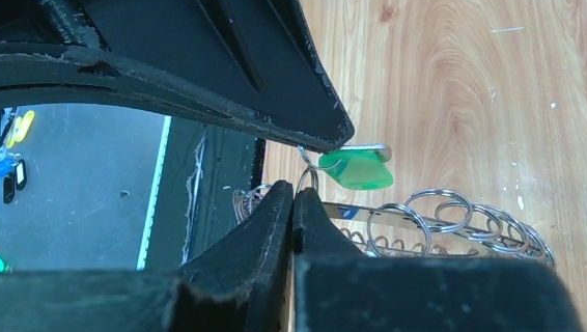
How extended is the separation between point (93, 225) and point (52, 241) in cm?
7.5

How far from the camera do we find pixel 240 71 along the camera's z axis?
0.428ft

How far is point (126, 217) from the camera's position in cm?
48.5

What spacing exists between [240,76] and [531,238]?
0.23 m

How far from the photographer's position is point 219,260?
0.09 m

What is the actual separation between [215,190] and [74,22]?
33.5 centimetres

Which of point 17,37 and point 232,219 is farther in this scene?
point 232,219

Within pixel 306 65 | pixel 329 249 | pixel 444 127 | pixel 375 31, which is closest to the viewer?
pixel 329 249

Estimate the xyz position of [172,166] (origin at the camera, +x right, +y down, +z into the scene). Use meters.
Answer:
(-0.124, 0.000, 0.467)

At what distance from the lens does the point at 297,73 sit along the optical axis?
0.460ft

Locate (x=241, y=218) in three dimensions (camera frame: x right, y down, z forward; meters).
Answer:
(-0.045, 0.046, 0.398)

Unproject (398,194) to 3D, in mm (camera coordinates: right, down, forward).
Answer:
(79, 21, 332)

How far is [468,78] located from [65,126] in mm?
521

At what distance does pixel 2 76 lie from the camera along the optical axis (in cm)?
10.0

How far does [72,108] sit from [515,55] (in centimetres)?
55.3

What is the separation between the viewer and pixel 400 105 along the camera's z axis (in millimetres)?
353

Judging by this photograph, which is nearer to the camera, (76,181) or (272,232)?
(272,232)

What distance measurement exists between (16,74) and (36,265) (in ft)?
1.72

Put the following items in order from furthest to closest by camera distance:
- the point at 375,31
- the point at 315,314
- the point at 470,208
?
the point at 375,31
the point at 470,208
the point at 315,314

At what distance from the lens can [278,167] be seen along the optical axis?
0.40 metres

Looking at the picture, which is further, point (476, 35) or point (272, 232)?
point (476, 35)

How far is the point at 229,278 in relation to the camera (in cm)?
7.6

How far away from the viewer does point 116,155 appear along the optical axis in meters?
0.53
